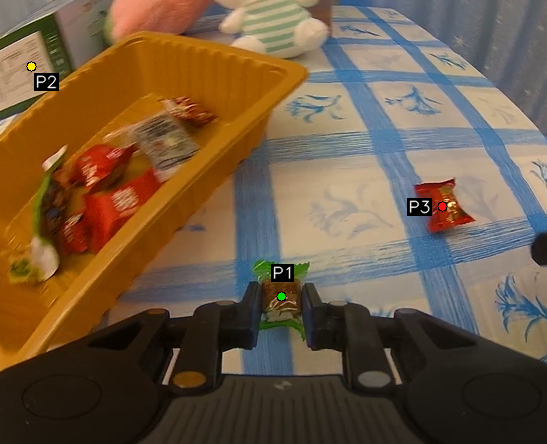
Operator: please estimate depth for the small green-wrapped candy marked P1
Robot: Around 0.146m.
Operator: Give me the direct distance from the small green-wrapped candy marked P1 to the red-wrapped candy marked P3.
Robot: Around 0.134m.
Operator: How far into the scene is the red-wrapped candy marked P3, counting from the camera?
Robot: Around 0.198m.
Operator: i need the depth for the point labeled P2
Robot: Around 0.301m.
